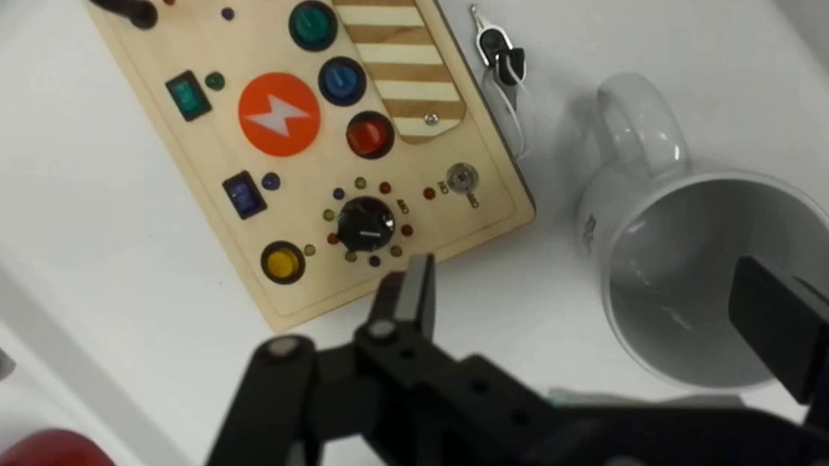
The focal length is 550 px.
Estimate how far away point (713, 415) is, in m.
0.094
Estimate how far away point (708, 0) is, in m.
0.264
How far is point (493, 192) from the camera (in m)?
0.260
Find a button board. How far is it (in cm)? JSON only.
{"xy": [312, 174], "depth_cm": 26.5}
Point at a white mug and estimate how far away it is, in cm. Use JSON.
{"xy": [678, 279], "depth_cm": 27.6}
